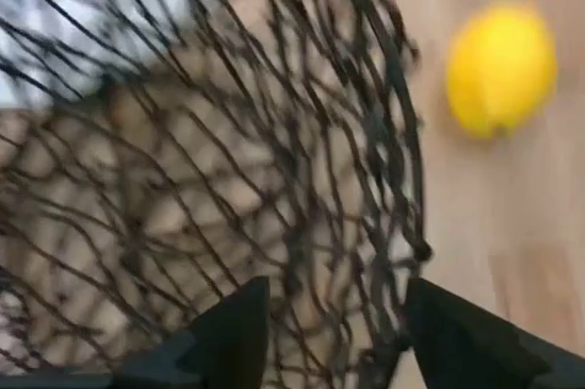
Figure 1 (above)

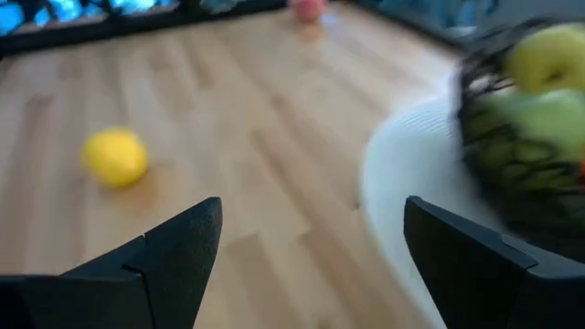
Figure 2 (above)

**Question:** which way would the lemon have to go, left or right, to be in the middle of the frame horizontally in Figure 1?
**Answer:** left

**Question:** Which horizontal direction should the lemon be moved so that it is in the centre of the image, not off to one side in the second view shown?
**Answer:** right

